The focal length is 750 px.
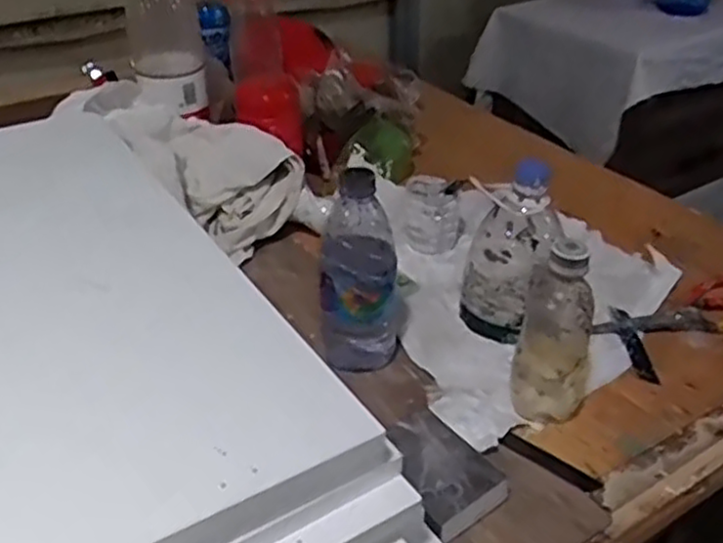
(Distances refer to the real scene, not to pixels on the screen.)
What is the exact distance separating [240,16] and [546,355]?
0.639m

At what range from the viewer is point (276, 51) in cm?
100.0

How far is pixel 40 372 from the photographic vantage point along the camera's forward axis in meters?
0.475

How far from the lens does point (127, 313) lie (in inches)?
19.82

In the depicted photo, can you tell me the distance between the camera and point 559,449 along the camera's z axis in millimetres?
612

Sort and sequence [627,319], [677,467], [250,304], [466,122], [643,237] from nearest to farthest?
[250,304]
[677,467]
[627,319]
[643,237]
[466,122]

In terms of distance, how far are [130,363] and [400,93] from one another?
76.2 cm

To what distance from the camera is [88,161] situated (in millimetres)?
658

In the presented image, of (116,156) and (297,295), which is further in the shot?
(297,295)

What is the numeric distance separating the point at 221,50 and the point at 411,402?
712 millimetres

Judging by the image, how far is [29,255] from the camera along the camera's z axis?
1.788ft

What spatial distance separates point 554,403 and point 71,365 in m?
0.388

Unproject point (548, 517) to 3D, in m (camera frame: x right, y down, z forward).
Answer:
(0.141, 0.185, 0.560)

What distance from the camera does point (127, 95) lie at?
0.874 metres

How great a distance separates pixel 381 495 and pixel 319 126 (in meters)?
0.673

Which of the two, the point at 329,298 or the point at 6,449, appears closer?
the point at 6,449

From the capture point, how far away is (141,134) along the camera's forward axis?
79.8 centimetres

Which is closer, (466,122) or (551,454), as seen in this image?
(551,454)

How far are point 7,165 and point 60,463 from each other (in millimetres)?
337

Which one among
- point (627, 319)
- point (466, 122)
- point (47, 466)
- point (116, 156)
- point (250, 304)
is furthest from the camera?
point (466, 122)

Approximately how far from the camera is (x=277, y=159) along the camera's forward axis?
0.877 m

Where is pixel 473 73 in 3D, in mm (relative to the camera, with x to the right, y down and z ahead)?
(275, -486, 1831)

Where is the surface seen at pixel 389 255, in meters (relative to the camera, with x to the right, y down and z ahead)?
(0.025, -0.014, 0.656)
